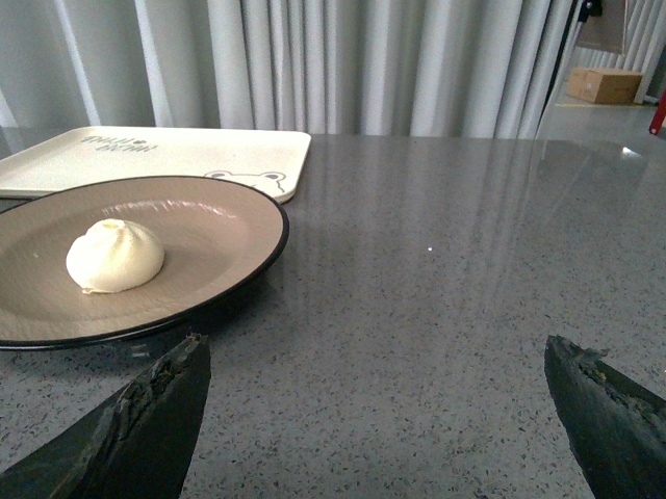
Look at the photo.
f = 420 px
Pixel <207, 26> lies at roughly 65.4 centimeters from the camera.
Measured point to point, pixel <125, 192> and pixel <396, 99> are 50.5 centimeters apart.
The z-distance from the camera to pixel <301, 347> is 26.1 centimeters.
